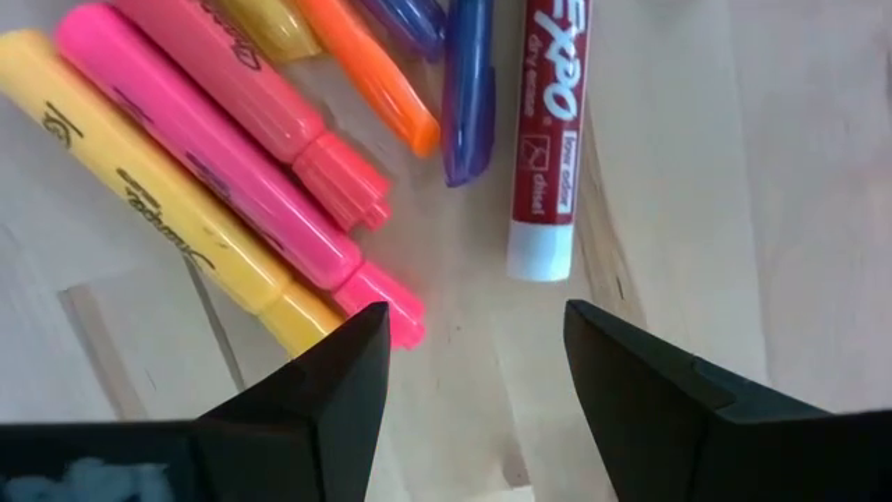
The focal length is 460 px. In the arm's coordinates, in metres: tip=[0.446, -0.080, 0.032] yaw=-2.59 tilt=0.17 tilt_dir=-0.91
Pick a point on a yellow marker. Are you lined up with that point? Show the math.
Yellow marker: at (42, 82)
Where the gripper would land: (478, 287)
Error right in the image ~ -0.111 m
Error up in the image ~ 0.056 m
Image right, in the arm's axes = (cos(yaw), sin(yaw)) = (cos(-2.59), sin(-2.59)) = (-0.852, -0.524)
Image up, in the arm's axes = (-sin(yaw), cos(yaw)) = (0.524, -0.852)
Move = error right * image right + error up * image up = -0.111 * (-0.852, -0.524) + 0.056 * (0.524, -0.852) = (0.124, 0.010) m
New position = tip + move = (0.446, -0.080) + (0.124, 0.010) = (0.570, -0.070) m
Distance to move = sqrt(0.124**2 + 0.010**2) = 0.124 m
Lined up (within 0.02 m)? 0.124 >= 0.02, so no
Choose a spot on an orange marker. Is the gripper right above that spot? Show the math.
Orange marker: at (342, 29)
Where the gripper would land: (478, 287)
Error right in the image ~ -0.038 m
Error up in the image ~ 0.072 m
Image right, in the arm's axes = (cos(yaw), sin(yaw)) = (cos(-2.59), sin(-2.59)) = (-0.852, -0.524)
Image up, in the arm's axes = (-sin(yaw), cos(yaw)) = (0.524, -0.852)
Move = error right * image right + error up * image up = -0.038 * (-0.852, -0.524) + 0.072 * (0.524, -0.852) = (0.070, -0.041) m
New position = tip + move = (0.446, -0.080) + (0.070, -0.041) = (0.516, -0.121) m
Distance to move = sqrt(0.070**2 + (-0.041)**2) = 0.081 m
Lined up (within 0.02 m)? 0.081 >= 0.02, so no
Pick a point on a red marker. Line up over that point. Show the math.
Red marker: at (549, 50)
Where the gripper would land: (478, 287)
Error right in the image ~ 0.016 m
Error up in the image ~ 0.066 m
Image right, in the arm's axes = (cos(yaw), sin(yaw)) = (cos(-2.59), sin(-2.59)) = (-0.852, -0.524)
Image up, in the arm's axes = (-sin(yaw), cos(yaw)) = (0.524, -0.852)
Move = error right * image right + error up * image up = 0.016 * (-0.852, -0.524) + 0.066 * (0.524, -0.852) = (0.021, -0.065) m
New position = tip + move = (0.446, -0.080) + (0.021, -0.065) = (0.467, -0.145) m
Distance to move = sqrt(0.021**2 + (-0.065)**2) = 0.068 m
Lined up before moving (within 0.02 m)? 0.068 >= 0.02, so no
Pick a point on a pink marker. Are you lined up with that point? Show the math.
Pink marker: at (103, 43)
Where the gripper would land: (478, 287)
Error right in the image ~ -0.095 m
Error up in the image ~ 0.067 m
Image right, in the arm's axes = (cos(yaw), sin(yaw)) = (cos(-2.59), sin(-2.59)) = (-0.852, -0.524)
Image up, in the arm's axes = (-sin(yaw), cos(yaw)) = (0.524, -0.852)
Move = error right * image right + error up * image up = -0.095 * (-0.852, -0.524) + 0.067 * (0.524, -0.852) = (0.116, -0.007) m
New position = tip + move = (0.446, -0.080) + (0.116, -0.007) = (0.562, -0.087) m
Distance to move = sqrt(0.116**2 + (-0.007)**2) = 0.116 m
Lined up (within 0.02 m)? 0.116 >= 0.02, so no
